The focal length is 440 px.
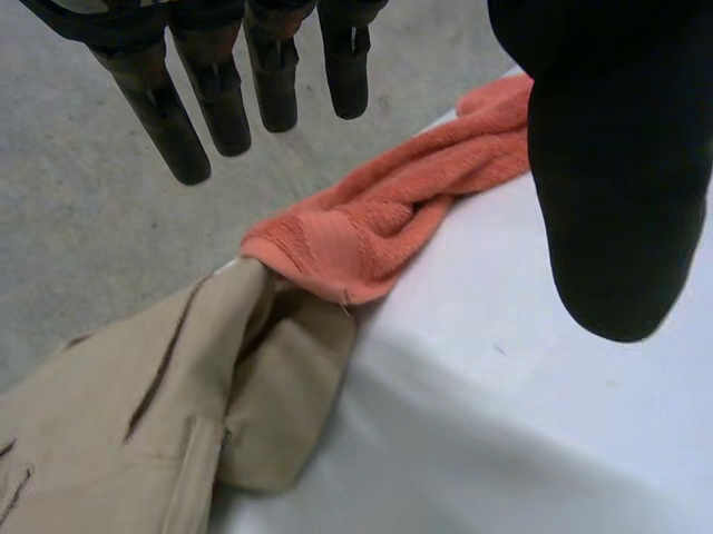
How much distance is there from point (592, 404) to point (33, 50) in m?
0.661

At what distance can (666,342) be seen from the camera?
0.507ft

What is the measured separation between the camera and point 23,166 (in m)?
0.518

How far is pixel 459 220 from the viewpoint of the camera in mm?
315

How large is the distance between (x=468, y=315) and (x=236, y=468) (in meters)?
0.131

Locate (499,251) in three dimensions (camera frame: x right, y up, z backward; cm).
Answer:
(8.5, 1.1, -26.2)

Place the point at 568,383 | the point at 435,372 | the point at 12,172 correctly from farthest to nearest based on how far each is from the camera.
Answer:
the point at 12,172
the point at 435,372
the point at 568,383

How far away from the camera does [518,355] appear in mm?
185

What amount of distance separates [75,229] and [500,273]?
537 mm

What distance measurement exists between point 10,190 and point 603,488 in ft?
2.100

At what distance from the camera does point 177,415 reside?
17.2 centimetres

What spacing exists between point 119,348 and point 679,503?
27.0 centimetres

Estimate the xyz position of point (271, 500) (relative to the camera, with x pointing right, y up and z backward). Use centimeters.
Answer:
(-3.6, -9.6, -18.2)

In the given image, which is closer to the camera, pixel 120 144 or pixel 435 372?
pixel 435 372

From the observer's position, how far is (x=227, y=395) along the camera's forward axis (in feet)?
0.614

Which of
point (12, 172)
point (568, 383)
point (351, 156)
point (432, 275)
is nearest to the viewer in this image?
point (568, 383)

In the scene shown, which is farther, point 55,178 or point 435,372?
point 55,178

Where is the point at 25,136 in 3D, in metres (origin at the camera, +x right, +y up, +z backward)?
(-0.396, 0.160, -0.515)

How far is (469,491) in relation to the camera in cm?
14.4

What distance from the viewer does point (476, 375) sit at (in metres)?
0.187

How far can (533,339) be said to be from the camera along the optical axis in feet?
0.619

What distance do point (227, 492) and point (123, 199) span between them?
1.612 ft

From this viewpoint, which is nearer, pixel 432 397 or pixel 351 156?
pixel 432 397
